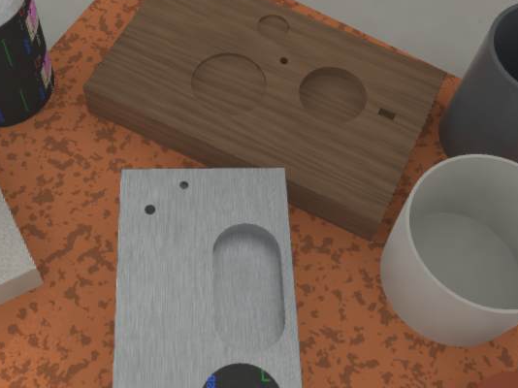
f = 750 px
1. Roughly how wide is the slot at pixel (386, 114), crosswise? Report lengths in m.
0.006
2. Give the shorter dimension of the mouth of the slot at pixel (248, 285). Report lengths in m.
0.039
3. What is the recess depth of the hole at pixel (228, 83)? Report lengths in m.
0.003
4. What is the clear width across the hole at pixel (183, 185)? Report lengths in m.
0.005
